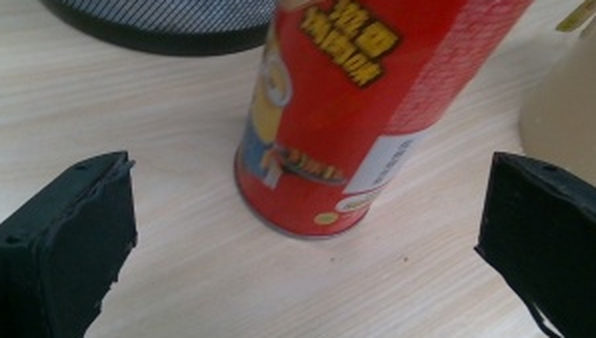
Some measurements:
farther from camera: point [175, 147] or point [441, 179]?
Point [441, 179].
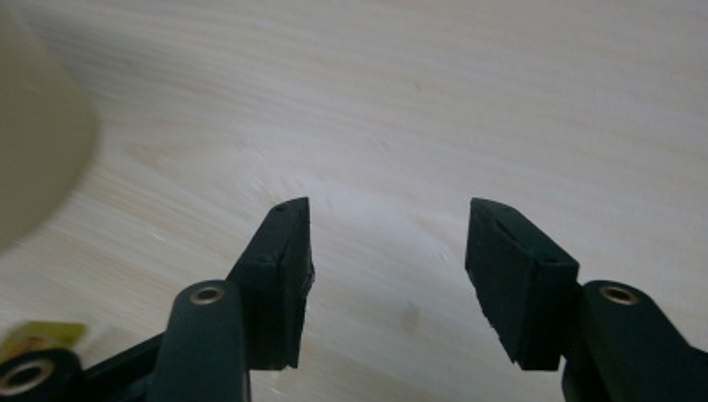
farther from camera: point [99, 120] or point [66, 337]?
Point [99, 120].
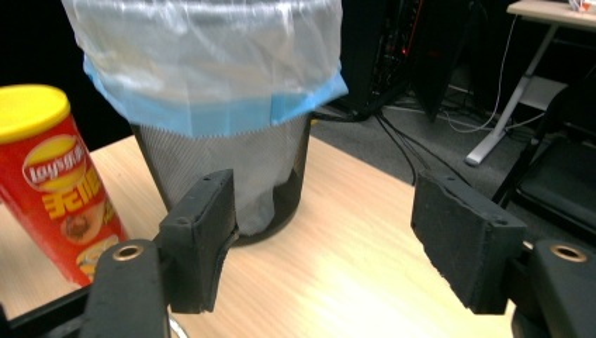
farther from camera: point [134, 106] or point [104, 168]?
Point [104, 168].
